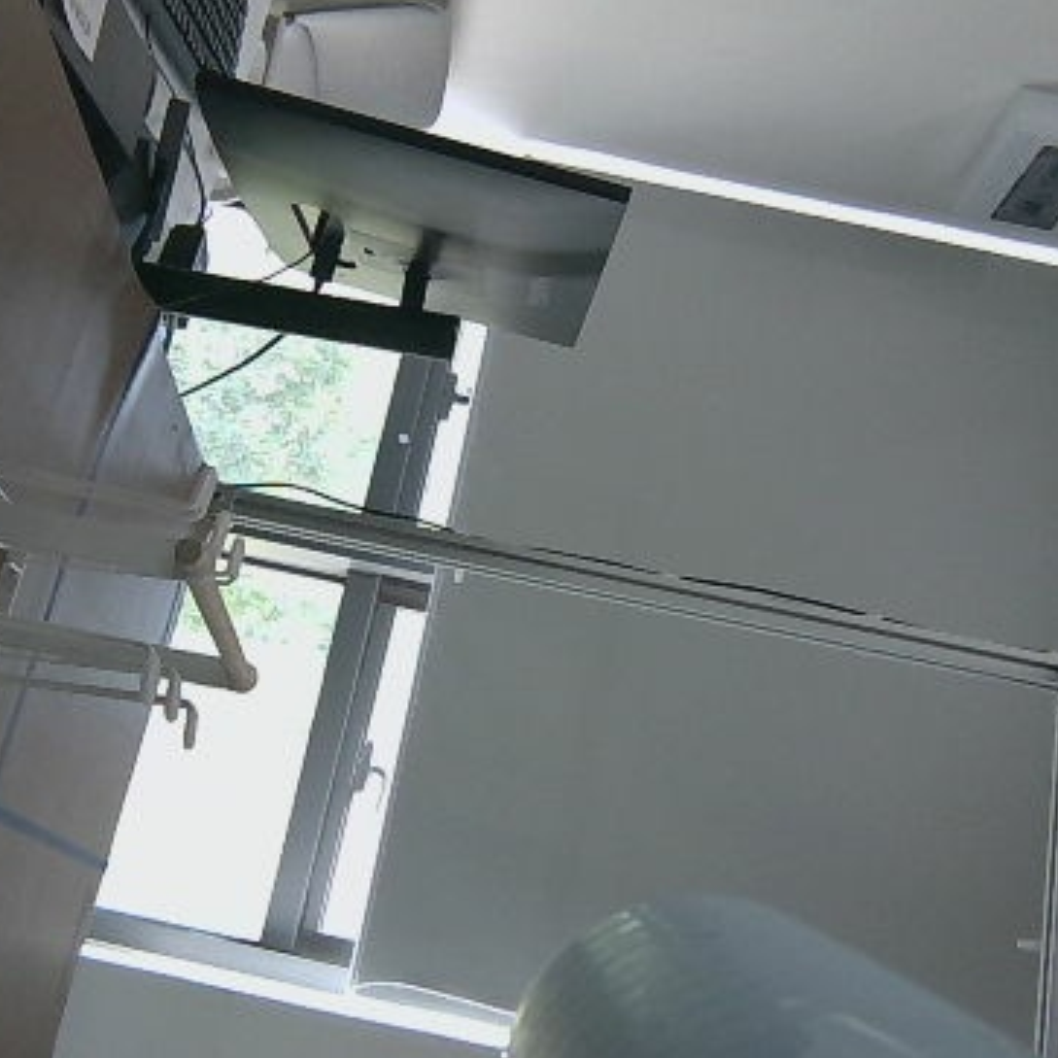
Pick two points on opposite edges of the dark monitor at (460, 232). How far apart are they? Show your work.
Actual size ≈ 31.5 cm
Edge pixels: (224, 168), (601, 270)
Apparent size = √((601 - 224)² + (270 - 168)²) = 391 px
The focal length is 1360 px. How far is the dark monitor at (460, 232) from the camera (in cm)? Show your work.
Depth = focal length · actual size / apparent size = 1360 · 31.5 / 391 = 109.6 cm
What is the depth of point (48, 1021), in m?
1.206
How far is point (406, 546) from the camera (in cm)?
139.8
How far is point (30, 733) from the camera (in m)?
0.996
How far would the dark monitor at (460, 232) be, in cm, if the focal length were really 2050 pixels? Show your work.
Depth = focal length · actual size / apparent size = 2050 · 31.5 / 391 = 165.2 cm
